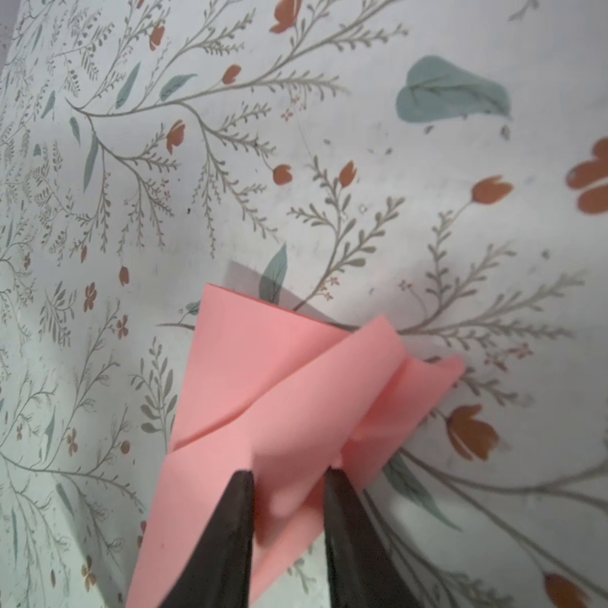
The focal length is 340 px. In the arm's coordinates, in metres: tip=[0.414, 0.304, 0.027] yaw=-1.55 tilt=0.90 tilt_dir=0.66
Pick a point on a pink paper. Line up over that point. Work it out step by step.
Pink paper: pixel (305, 397)
Going straight down, the gripper lands at: (289, 488)
Error right in the picture ≈ 0.006 m
Error up in the picture ≈ 0.024 m
Picture right, in the arm's axes = (cos(yaw), sin(yaw)) = (cos(-1.55), sin(-1.55)) = (0.021, -1.000)
Picture up, in the arm's axes = (-sin(yaw), cos(yaw)) = (1.000, 0.021)
Move = error right × picture right + error up × picture up = 0.006 × (0.021, -1.000) + 0.024 × (1.000, 0.021) = (0.024, -0.005) m
New position = tip + move = (0.414, 0.304) + (0.024, -0.005) = (0.438, 0.299) m
Length of the move = √(0.024² + (-0.005)²) = 0.025 m
Lined up already (within 0.02 m)? 0.025 ≥ 0.02, so no
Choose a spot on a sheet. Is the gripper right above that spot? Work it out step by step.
Sheet: pixel (501, 174)
Going straight down, the gripper lands at: (289, 488)
Error right in the picture ≈ 0.060 m
Error up in the picture ≈ 0.075 m
Picture right, in the arm's axes = (cos(yaw), sin(yaw)) = (cos(-1.55), sin(-1.55)) = (0.021, -1.000)
Picture up, in the arm's axes = (-sin(yaw), cos(yaw)) = (1.000, 0.021)
Move = error right × picture right + error up × picture up = 0.060 × (0.021, -1.000) + 0.075 × (1.000, 0.021) = (0.076, -0.058) m
New position = tip + move = (0.414, 0.304) + (0.076, -0.058) = (0.490, 0.246) m
Length of the move = √(0.076² + (-0.058)²) = 0.096 m
Lined up (within 0.02 m)? 0.096 ≥ 0.02, so no
